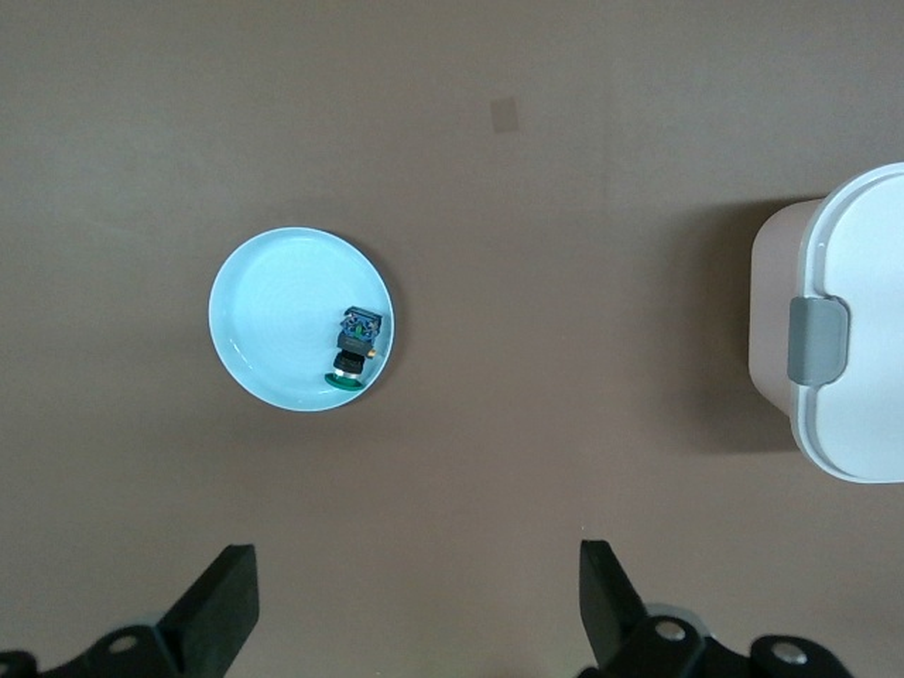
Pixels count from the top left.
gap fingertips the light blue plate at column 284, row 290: 0.431 m.
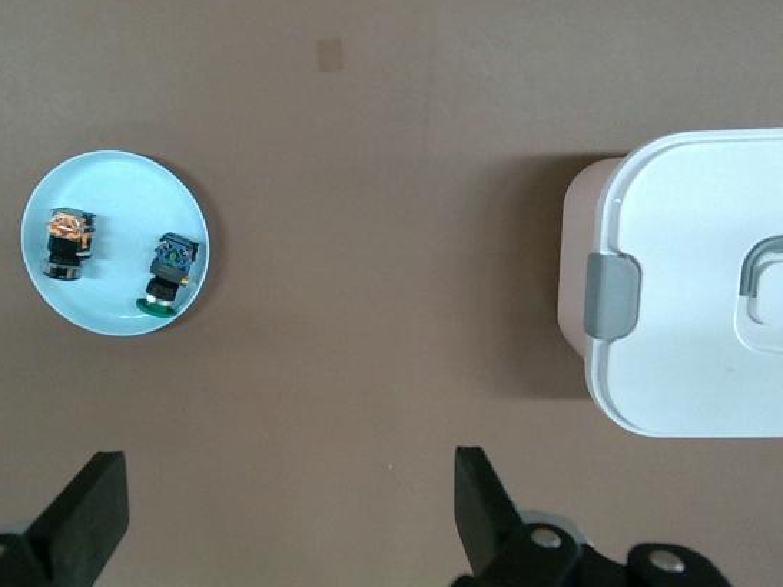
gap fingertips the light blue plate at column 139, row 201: 0.436 m.
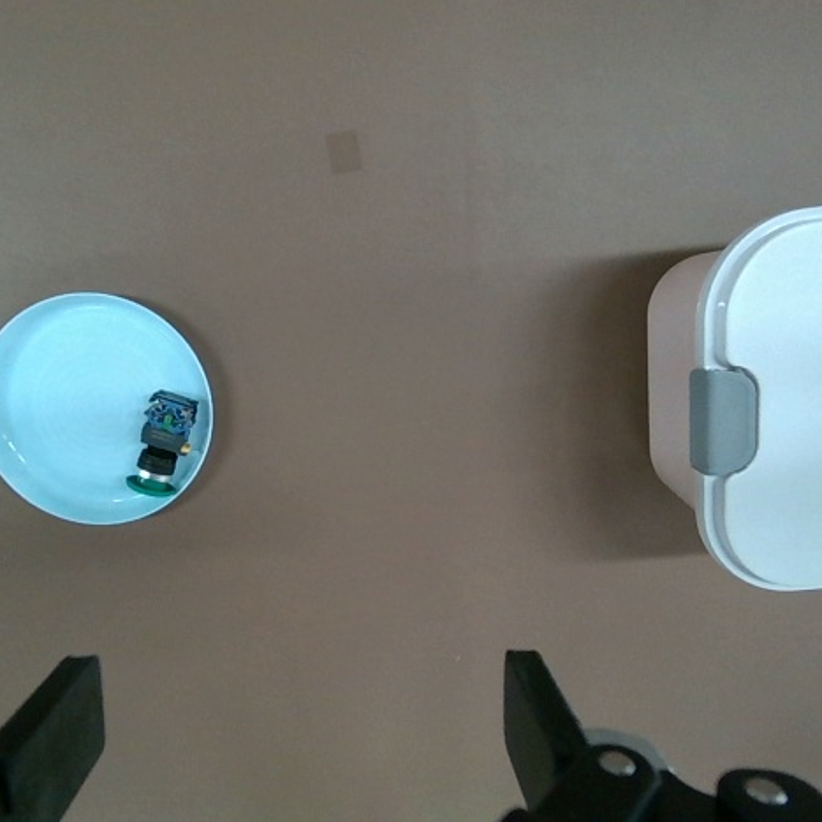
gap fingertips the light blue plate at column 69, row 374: 0.439 m.
